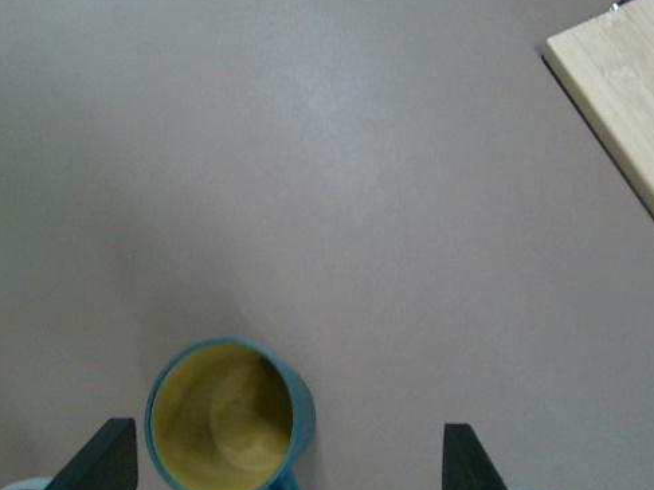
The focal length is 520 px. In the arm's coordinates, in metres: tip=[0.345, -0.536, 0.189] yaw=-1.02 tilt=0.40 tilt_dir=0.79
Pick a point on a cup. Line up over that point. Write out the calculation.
Cup: at (219, 416)
Going straight down, the gripper lands at: (339, 432)
Gap right in the picture ≈ -0.082 m
Gap up in the picture ≈ 0.010 m
Picture right, in the arm's axes = (cos(yaw), sin(yaw)) = (cos(-1.02), sin(-1.02)) = (0.523, -0.852)
Picture up, in the arm's axes = (-sin(yaw), cos(yaw)) = (0.852, 0.523)
Move = gap right × picture right + gap up × picture up = -0.082 × (0.523, -0.852) + 0.010 × (0.852, 0.523) = (-0.034, 0.075) m
Target = tip + move = (0.345, -0.536) + (-0.034, 0.075) = (0.311, -0.461) m
Length of the move = √((-0.034)² + 0.075²) = 0.082 m
Lined up before the move (within 0.02 m)? 0.082 ≥ 0.02, so no
